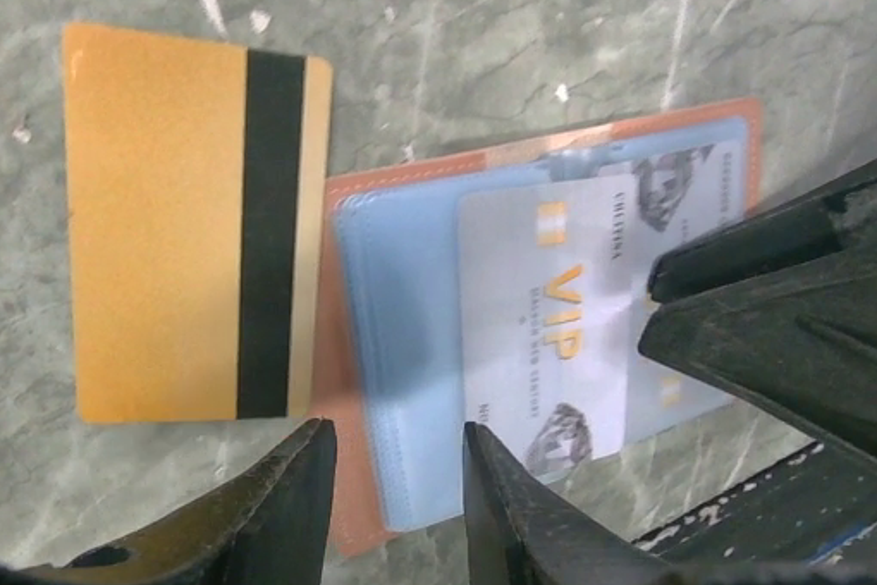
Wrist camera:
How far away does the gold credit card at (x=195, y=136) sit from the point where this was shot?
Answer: about 14.5 cm
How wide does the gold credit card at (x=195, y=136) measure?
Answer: about 5.4 cm
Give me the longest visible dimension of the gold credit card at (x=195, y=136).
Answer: about 8.5 cm
